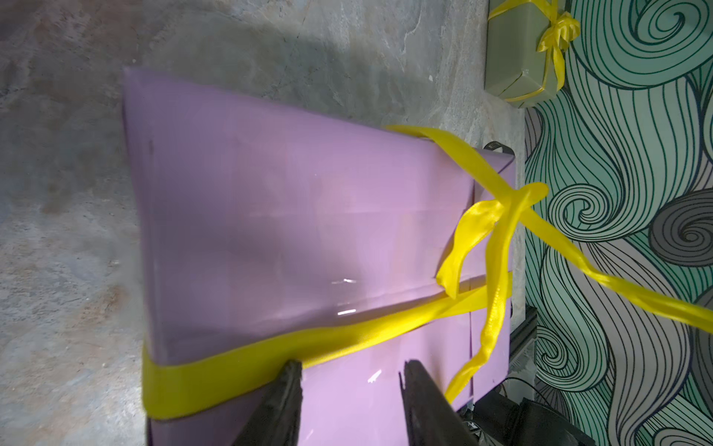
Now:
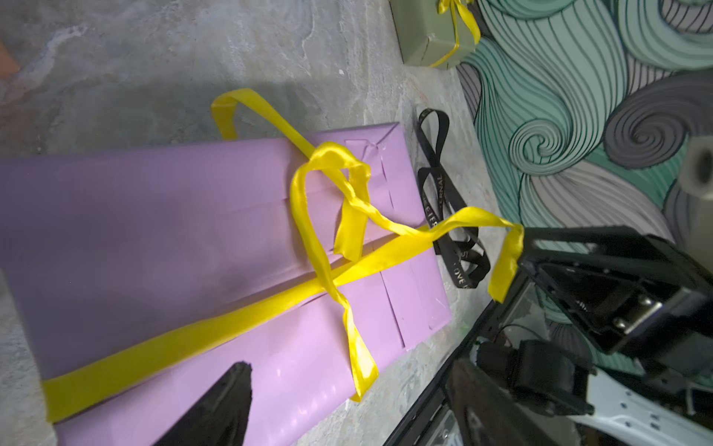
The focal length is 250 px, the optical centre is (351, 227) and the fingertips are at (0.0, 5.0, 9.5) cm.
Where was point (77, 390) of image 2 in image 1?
[196, 389]
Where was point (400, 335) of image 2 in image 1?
[471, 382]
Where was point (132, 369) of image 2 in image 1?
[249, 372]
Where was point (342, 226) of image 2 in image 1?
[454, 255]
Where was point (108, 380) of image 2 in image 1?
[227, 380]
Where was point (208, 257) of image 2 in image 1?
[339, 257]
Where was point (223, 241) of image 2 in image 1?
[353, 243]
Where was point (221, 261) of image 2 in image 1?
[348, 266]
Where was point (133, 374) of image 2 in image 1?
[250, 378]
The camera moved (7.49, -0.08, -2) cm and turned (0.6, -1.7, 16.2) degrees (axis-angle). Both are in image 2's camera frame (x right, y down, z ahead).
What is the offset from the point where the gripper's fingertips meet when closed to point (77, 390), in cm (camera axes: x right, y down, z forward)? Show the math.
Same point in image 1: (196, 389)
Lens distortion: small
Without the rotation = (196, 389) rotated by (-0.6, 1.7, -16.2) degrees = (256, 426)
Disparity in x = 256 − 77 = 179 px
Pixels from centre = 256 − 351 = -95 px
Depth = (focal length × move right − pixels from centre × move ahead) ÷ disparity = (250 × 7.49 − (-95) × (-2)) ÷ 179 = (1872.5 − 190) ÷ 179 = 1682.5 ÷ 179 = 9.4 cm
Right of the camera ≈ -10.4 cm
Down from the camera ≈ 5.7 cm
From the fingertips = (right, down, depth) − fingertips = (-10.4, 5.7, 9.4) − (0.0, 5.0, 9.5) = (-10.4, 0.7, -0.1) cm
Is that point where the fingertips would close? no
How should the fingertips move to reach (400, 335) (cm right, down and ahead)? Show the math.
Same point in image 1: (471, 382)
Lens distortion: small
Without the rotation = (471, 382) rotated by (-0.6, 1.7, -16.2) degrees = (521, 347)
Disparity in x = 521 − 400 = 121 px
Pixels from centre = 521 − 351 = 170 px
Depth = (focal length × move right − pixels from centre × move ahead) ÷ disparity = (250 × 7.49 − 170 × (-2)) ÷ 121 = (1872.5 − (-340)) ÷ 121 = 2212.5 ÷ 121 = 18.3 cm
Right of the camera ≈ 3.6 cm
Down from the camera ≈ 7.4 cm
From the fingertips = (right, down, depth) − fingertips = (3.6, 7.4, 18.3) − (0.0, 5.0, 9.5) = (3.6, 2.4, 8.8) cm
Is that point where the fingertips would close? no
